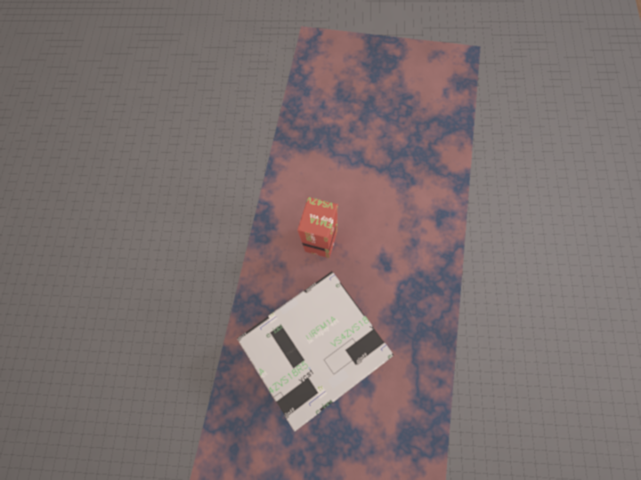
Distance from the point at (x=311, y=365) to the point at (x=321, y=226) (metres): 0.102
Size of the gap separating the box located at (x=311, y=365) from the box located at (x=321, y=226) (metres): 0.023
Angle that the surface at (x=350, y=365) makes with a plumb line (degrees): 90
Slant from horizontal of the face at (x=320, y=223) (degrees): 0
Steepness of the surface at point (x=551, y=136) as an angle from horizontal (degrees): 0
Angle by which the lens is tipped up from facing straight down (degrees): 16
